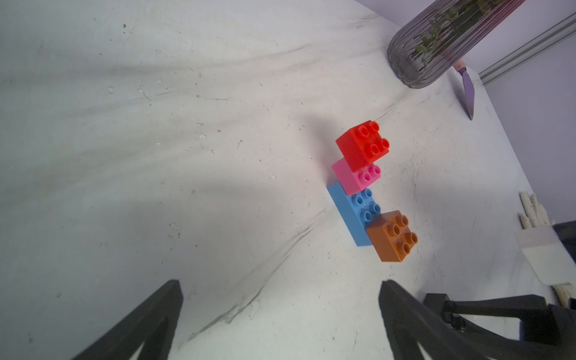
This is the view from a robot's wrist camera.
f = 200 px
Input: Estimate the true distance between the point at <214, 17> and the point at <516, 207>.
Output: 61.7cm
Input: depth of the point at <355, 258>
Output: 19.7cm
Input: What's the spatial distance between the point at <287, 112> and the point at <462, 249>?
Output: 30.0cm
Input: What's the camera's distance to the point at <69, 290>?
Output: 11.0cm
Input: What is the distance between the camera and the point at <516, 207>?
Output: 40.7cm
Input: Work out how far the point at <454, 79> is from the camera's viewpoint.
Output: 48.3cm
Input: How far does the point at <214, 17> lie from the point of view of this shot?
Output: 21.5cm
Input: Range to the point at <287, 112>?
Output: 21.8cm
